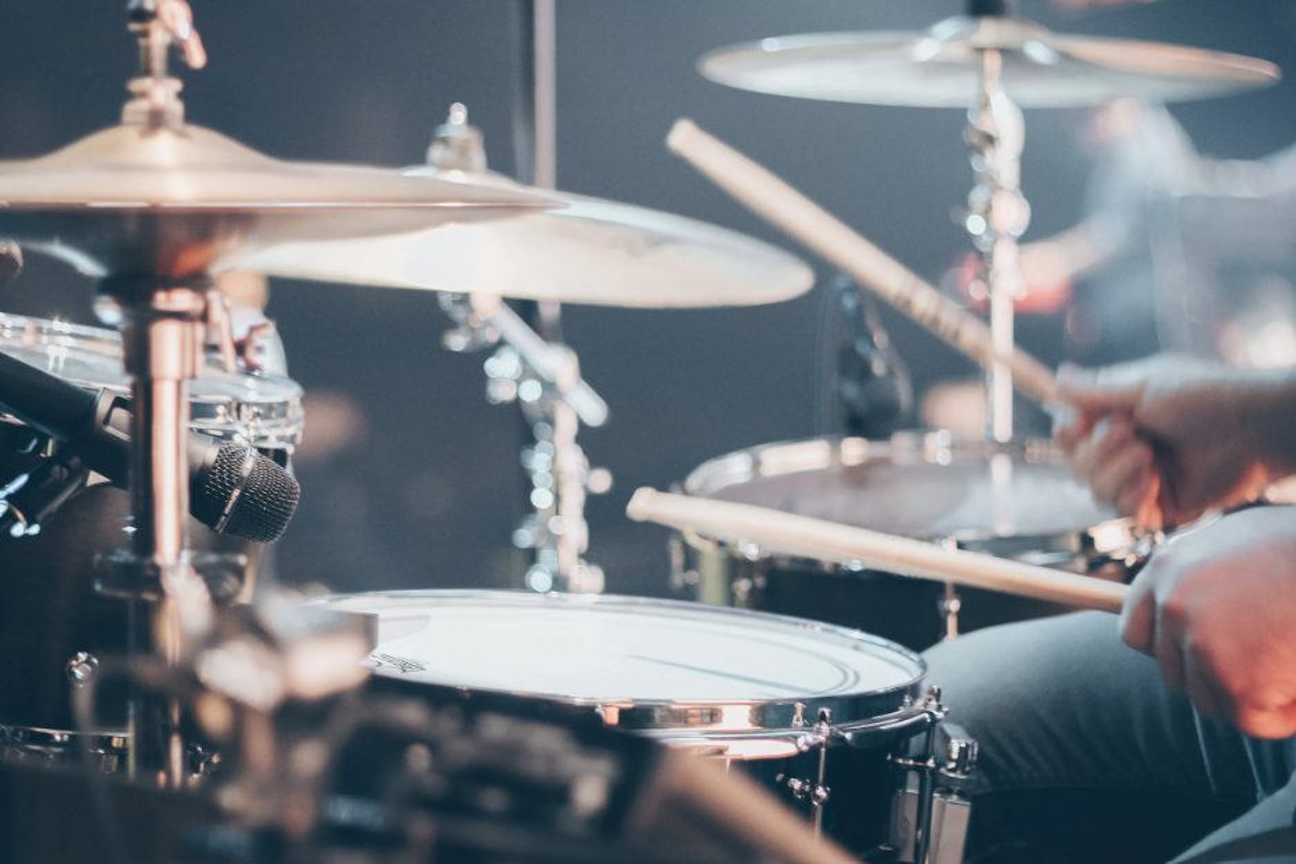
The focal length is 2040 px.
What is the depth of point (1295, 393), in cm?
137.5
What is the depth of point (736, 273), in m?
1.411
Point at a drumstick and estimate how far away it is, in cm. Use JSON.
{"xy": [870, 550], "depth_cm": 123.9}
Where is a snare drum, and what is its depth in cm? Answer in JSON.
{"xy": [681, 684], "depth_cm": 117.5}
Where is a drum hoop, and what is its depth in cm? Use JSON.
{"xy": [692, 707], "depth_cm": 107.4}
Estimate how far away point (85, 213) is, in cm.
96.1
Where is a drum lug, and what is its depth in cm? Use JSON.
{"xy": [816, 784], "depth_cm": 109.7}
